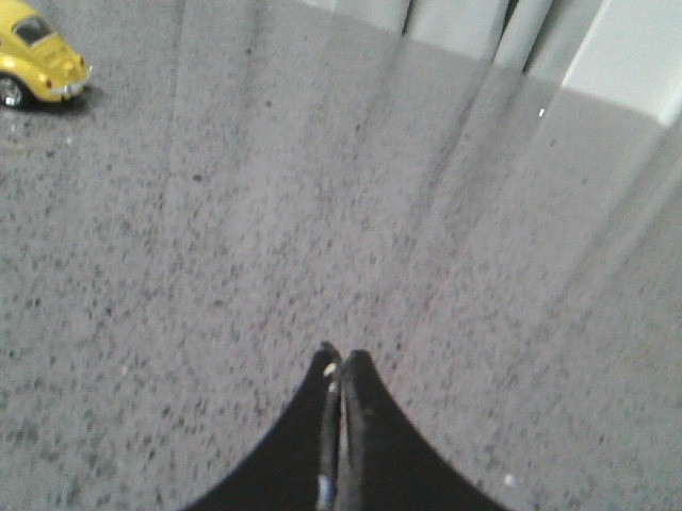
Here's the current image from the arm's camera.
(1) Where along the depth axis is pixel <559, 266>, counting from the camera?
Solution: Roughly 277mm from the viewpoint.
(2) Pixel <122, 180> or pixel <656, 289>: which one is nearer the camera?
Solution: Pixel <122, 180> is nearer.
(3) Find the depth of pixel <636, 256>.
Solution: The camera is 311mm from pixel <636, 256>.
